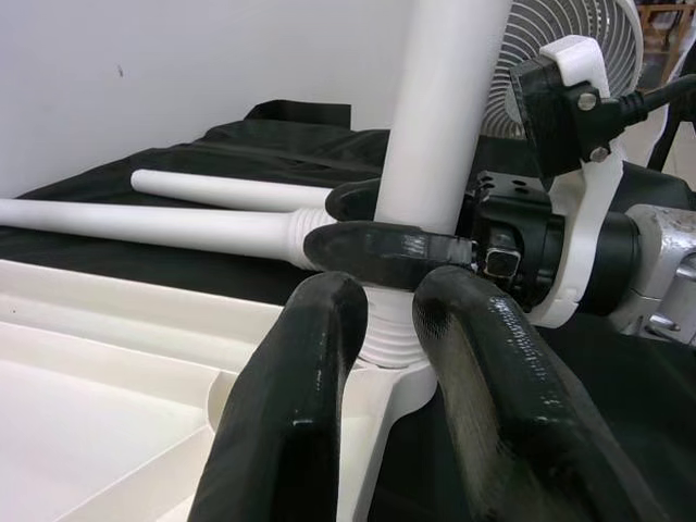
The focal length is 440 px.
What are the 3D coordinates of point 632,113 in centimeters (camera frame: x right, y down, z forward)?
(9.3, -4.9, 14.5)

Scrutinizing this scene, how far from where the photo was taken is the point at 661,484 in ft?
0.678

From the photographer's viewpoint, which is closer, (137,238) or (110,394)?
(110,394)

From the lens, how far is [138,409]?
230 mm

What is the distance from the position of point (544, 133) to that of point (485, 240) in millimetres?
45

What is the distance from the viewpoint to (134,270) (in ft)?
1.147

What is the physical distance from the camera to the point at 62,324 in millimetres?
275

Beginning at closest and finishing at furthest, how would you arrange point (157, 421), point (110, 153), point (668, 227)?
point (668, 227) < point (157, 421) < point (110, 153)

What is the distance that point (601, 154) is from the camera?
0.153 metres

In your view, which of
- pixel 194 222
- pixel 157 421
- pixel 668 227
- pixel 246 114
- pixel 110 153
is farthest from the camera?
pixel 246 114

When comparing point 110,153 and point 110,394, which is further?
point 110,153

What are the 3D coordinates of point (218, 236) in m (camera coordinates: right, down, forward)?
(-0.097, -0.018, 0.318)

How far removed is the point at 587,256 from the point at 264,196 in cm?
29.3

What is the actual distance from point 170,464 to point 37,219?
0.996ft

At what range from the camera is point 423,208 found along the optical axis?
17.8cm

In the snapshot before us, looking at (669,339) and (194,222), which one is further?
(194,222)

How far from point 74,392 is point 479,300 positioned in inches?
9.76

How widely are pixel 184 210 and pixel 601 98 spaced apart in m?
0.289

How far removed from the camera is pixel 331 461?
0.062 meters

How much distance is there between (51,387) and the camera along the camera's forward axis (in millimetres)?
243

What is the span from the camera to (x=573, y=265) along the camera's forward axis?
17.1cm

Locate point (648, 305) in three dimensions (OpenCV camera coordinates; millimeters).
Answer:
(120, 17, 178)

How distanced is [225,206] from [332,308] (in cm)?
37.0
